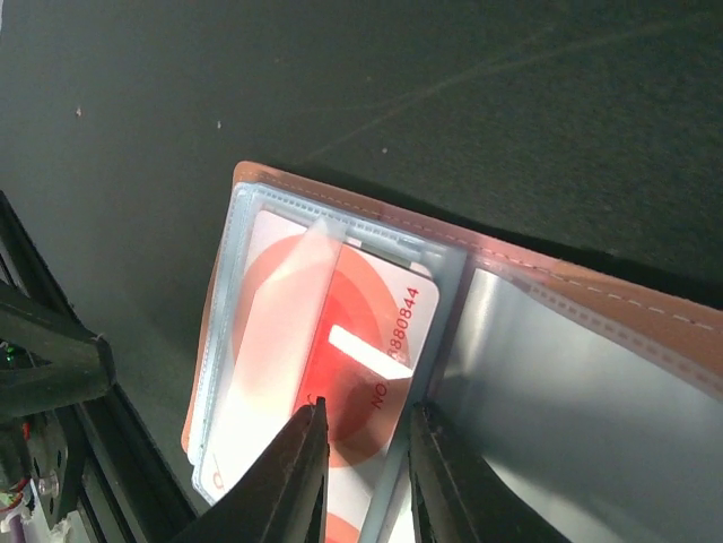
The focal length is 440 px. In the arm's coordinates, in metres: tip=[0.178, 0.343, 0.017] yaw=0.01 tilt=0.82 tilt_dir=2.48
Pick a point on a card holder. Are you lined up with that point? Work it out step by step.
Card holder: pixel (546, 353)
Spot straight below the gripper: (369, 427)
Offset right in the image ≈ 0.034 m
Offset up in the image ≈ 0.018 m
Image right, in the arm's axes = (cos(yaw), sin(yaw)) = (cos(0.01), sin(0.01)) = (1.000, 0.010)
Image up, in the arm's axes = (-sin(yaw), cos(yaw)) = (-0.010, 1.000)
Move = offset right · image right + offset up · image up = 0.034 · (1.000, 0.010) + 0.018 · (-0.010, 1.000) = (0.034, 0.018) m
New position = tip + move = (0.178, 0.343) + (0.034, 0.018) = (0.212, 0.361) m
Length of the move = √(0.034² + 0.018²) = 0.038 m
Lined up (within 0.02 m)? 0.038 ≥ 0.02, so no
